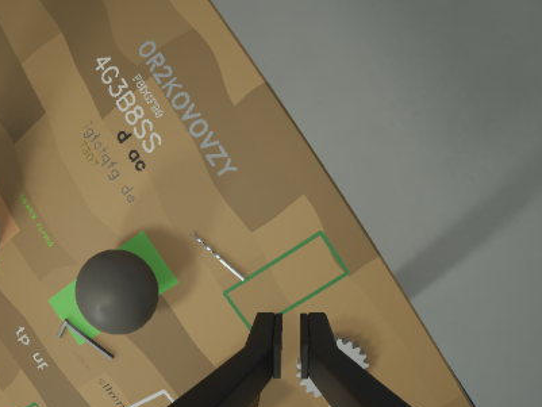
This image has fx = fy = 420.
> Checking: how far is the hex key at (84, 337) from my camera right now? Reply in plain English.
The hex key at (84, 337) has a depth from the camera of 12.1 in.
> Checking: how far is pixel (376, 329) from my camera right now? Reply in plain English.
Pixel (376, 329) has a depth from the camera of 11.5 in.
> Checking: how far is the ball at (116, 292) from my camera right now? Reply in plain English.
The ball at (116, 292) has a depth from the camera of 9.6 in.
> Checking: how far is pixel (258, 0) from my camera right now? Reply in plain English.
Pixel (258, 0) has a depth from the camera of 42.6 in.
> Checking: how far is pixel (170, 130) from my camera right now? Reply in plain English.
Pixel (170, 130) has a depth from the camera of 11.2 in.
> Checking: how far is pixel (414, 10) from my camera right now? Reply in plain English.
Pixel (414, 10) has a depth from the camera of 41.5 in.
